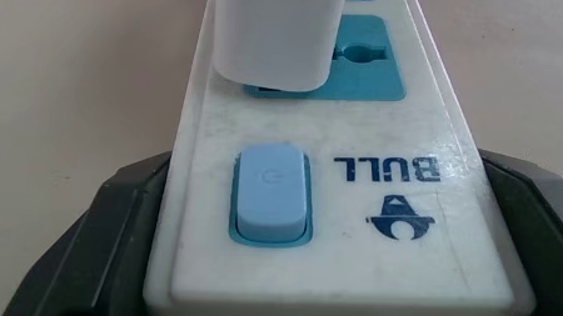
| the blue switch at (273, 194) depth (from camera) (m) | 0.08 |
